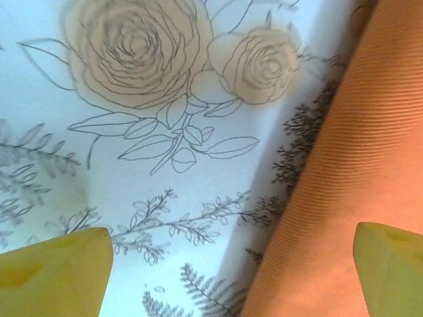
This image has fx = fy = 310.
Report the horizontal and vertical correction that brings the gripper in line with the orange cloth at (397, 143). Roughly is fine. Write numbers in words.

Right six centimetres, up two centimetres.

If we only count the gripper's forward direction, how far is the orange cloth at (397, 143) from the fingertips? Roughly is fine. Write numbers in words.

Two centimetres.

